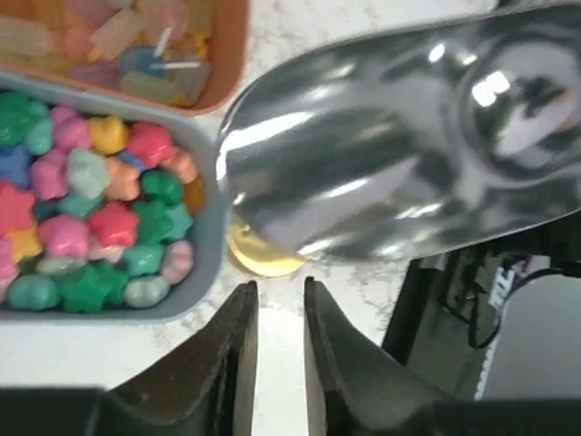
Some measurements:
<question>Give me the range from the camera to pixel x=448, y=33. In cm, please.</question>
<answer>12.1 centimetres</answer>
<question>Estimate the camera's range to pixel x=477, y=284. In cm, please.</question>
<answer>51.0 centimetres</answer>
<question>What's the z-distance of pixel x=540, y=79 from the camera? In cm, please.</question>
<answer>12.6 centimetres</answer>
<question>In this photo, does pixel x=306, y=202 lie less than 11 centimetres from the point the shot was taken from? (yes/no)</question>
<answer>no</answer>
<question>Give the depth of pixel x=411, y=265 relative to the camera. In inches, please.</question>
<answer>18.4 inches</answer>
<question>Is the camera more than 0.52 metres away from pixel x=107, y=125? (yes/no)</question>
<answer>no</answer>
